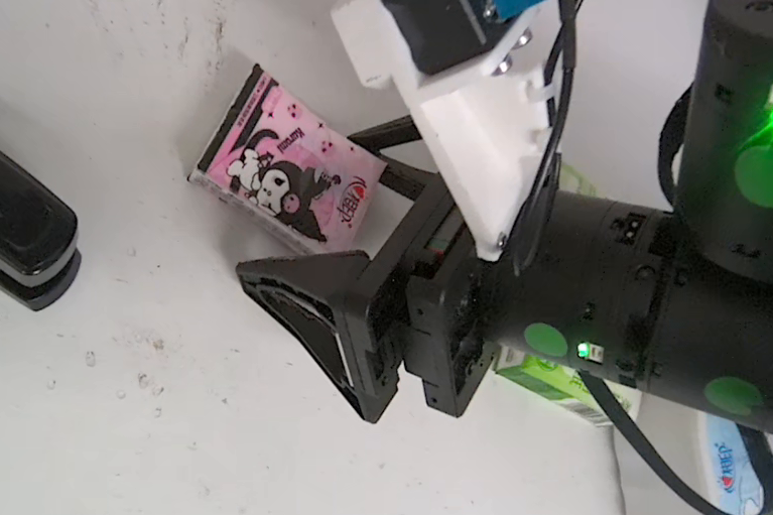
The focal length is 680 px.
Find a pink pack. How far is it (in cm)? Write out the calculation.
Pixel: (282, 167)
Edge pixels: (222, 122), (364, 214)
Apparent span = √((364 - 222)² + (214 - 122)²) = 169 px
Physical span ≈ 7.5 cm
Depth = focal length · physical span / apparent span = 680 · 7.5 / 169 = 30.2 cm
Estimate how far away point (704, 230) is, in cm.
18.0
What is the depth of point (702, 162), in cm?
17.2
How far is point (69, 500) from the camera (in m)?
0.262
